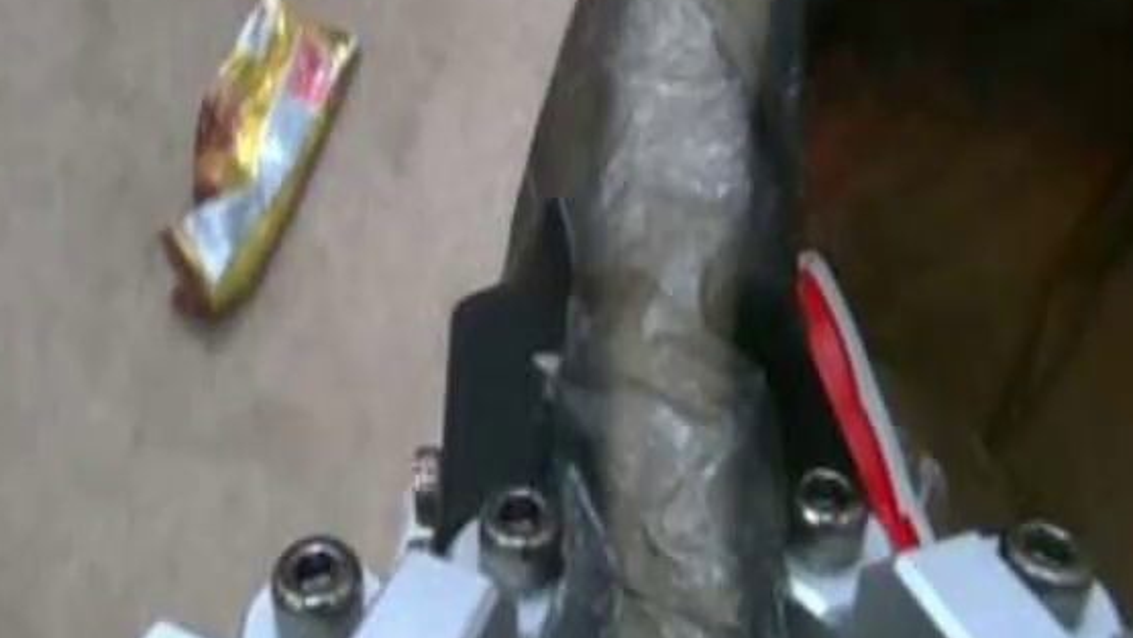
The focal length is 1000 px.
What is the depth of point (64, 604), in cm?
46.4
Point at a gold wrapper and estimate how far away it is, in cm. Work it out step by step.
Location: (270, 109)
Edge pixels: (183, 304), (306, 22)
Size in pixels = √((306 − 183)² + (304 − 22)²) = 308 px
Real size ≈ 17.2 cm
Depth = focal length × real size / size in pixels = 1000 × 17.2 / 308 = 55.8 cm
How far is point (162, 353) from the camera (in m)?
0.54
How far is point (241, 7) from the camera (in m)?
0.68
